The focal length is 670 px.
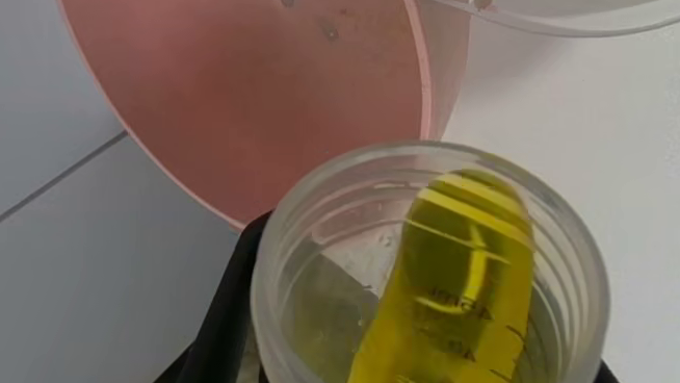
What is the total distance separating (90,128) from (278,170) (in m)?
0.179

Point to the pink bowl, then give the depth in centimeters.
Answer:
(244, 43), 27.6 centimeters

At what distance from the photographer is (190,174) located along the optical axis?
0.262 m

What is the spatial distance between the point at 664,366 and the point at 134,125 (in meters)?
0.238

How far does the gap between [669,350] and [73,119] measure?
1.046 ft

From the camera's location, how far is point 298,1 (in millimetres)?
264

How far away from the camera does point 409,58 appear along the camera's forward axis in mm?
247

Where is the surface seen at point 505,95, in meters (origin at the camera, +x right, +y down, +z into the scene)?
(0.061, -0.035, 0.254)

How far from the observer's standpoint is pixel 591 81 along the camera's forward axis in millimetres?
231

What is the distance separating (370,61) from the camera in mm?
260

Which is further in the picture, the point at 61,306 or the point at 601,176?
the point at 61,306

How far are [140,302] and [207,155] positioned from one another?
0.333m

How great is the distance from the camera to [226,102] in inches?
10.81

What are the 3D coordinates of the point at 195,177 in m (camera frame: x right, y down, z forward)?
(-0.056, -0.005, 0.262)

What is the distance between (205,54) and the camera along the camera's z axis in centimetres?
27.3

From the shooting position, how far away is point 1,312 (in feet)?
1.312

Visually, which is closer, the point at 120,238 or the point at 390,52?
the point at 390,52

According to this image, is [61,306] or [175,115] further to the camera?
[61,306]
